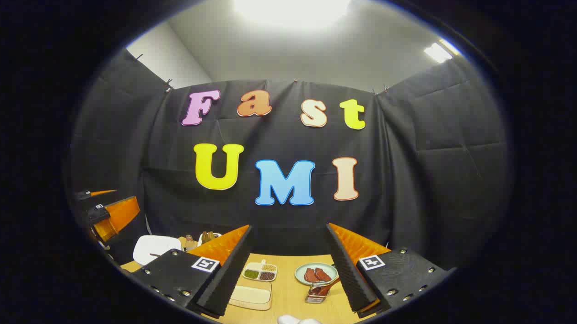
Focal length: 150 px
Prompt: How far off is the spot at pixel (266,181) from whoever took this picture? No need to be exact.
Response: 81 cm.

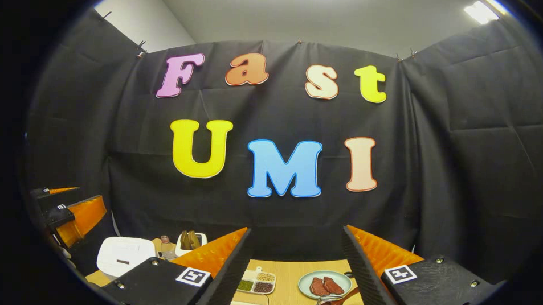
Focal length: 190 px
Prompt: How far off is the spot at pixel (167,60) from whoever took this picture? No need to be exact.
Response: 88 cm.

